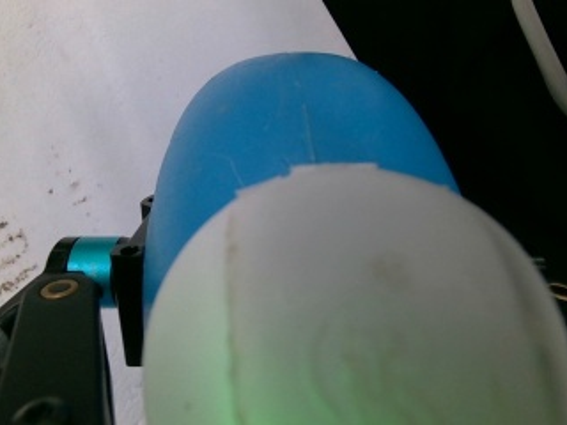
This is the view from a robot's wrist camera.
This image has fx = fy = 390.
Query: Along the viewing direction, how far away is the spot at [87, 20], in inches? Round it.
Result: About 9 in.
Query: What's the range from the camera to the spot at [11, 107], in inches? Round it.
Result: About 9 in.
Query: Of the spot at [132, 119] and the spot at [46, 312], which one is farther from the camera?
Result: The spot at [132, 119].
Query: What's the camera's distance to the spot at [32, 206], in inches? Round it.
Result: About 8 in.
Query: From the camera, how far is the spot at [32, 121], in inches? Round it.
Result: About 9 in.
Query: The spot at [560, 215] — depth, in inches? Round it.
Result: About 11 in.
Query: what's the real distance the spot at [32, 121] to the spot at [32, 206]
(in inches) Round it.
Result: About 2 in.
